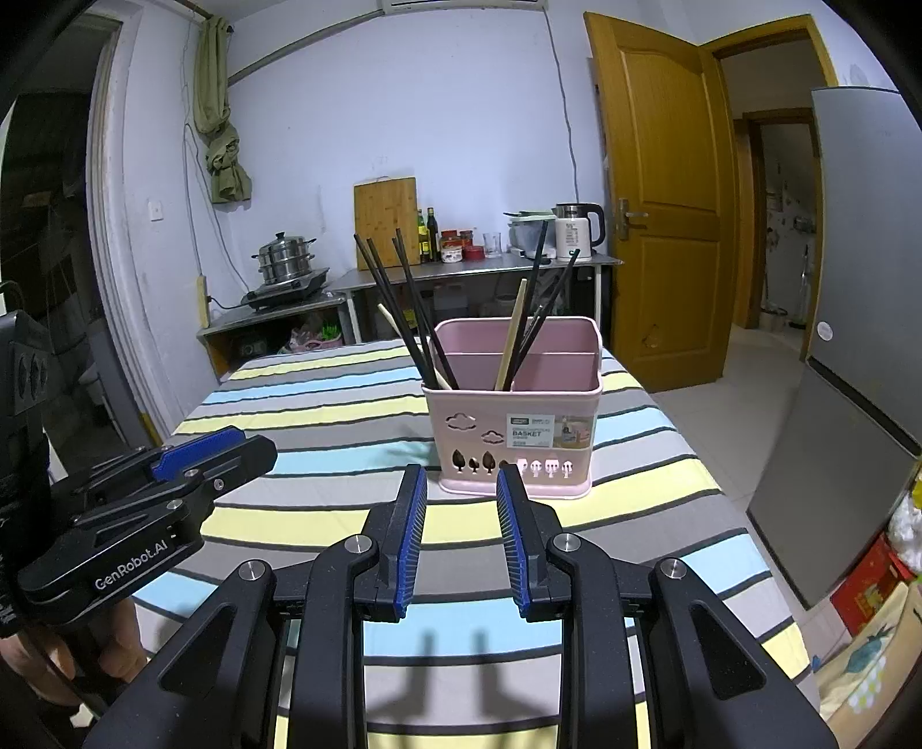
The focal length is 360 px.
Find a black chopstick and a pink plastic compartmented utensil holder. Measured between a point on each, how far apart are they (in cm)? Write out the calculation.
Black chopstick: pixel (433, 334), depth ≈ 30.6 cm
Pink plastic compartmented utensil holder: pixel (539, 427), depth ≈ 27.7 cm
Gap across the image ≈ 11.6 cm
Depth gap = 30.6 - 27.7 = 2.9 cm
Total distance = √(gap across the image² + depth gap²) = √(11.6² + 2.9²) = 12.0 cm
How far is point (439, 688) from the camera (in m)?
0.162
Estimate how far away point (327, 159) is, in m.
1.412
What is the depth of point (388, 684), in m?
0.164
